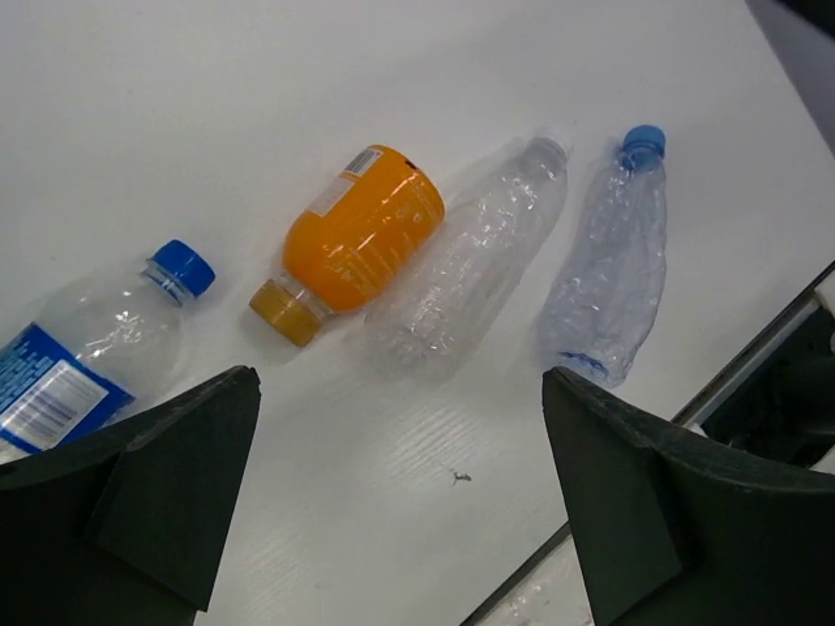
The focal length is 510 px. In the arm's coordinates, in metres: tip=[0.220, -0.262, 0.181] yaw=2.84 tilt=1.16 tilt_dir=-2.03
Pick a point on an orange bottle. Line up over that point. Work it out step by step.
Orange bottle: at (355, 238)
Going straight down, the gripper lands at: (314, 411)
Gap right in the picture ~ 0.009 m
Gap up in the picture ~ 0.086 m
Picture right, in the arm's axes = (cos(yaw), sin(yaw)) = (cos(2.84), sin(2.84)) = (-0.955, 0.297)
Picture up, in the arm's axes = (-sin(yaw), cos(yaw)) = (-0.297, -0.955)
Move = gap right * picture right + gap up * picture up = 0.009 * (-0.955, 0.297) + 0.086 * (-0.297, -0.955) = (-0.034, -0.079) m
Target = tip + move = (0.220, -0.262) + (-0.034, -0.079) = (0.186, -0.341) m
Distance to move = sqrt((-0.034)**2 + (-0.079)**2) = 0.086 m
Already lined up (within 0.02 m)? 0.086 >= 0.02, so no
